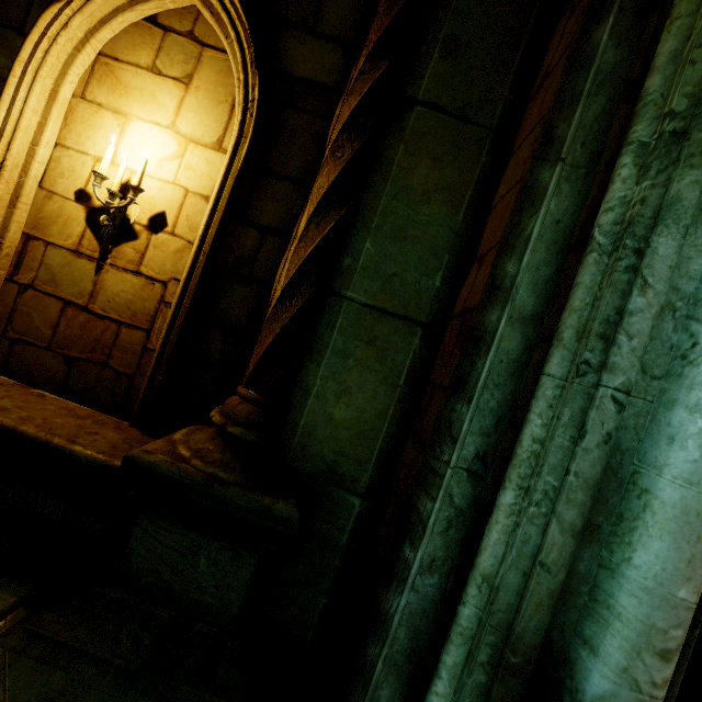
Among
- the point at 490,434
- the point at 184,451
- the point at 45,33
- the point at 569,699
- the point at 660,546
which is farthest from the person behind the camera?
the point at 45,33

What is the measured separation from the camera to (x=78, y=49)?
3129 millimetres

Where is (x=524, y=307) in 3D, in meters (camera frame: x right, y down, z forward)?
(0.70, -0.17, 1.41)

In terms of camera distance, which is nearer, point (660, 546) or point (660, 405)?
point (660, 546)

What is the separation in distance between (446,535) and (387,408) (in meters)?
1.02

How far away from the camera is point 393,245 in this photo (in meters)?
2.36

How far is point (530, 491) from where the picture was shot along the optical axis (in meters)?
1.00

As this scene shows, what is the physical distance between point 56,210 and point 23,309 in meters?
0.96

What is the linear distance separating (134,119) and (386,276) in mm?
2870

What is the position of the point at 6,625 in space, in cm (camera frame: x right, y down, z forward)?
(-198, 158, 202)

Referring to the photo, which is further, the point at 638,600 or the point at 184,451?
the point at 184,451

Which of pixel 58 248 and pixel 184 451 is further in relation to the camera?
pixel 58 248

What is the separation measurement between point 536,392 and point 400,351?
4.30ft

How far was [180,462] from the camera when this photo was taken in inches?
86.4

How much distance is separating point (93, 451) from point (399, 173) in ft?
9.15

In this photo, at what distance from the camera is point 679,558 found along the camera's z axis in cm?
77

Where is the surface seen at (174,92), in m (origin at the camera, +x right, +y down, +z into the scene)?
(-1.60, -2.35, 3.20)

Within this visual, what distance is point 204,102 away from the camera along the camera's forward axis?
3195mm

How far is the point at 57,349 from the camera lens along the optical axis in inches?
125

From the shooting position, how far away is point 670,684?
856 millimetres

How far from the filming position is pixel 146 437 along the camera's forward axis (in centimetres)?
287

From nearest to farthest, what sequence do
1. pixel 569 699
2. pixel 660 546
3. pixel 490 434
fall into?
pixel 660 546
pixel 569 699
pixel 490 434

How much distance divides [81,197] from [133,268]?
2.62ft
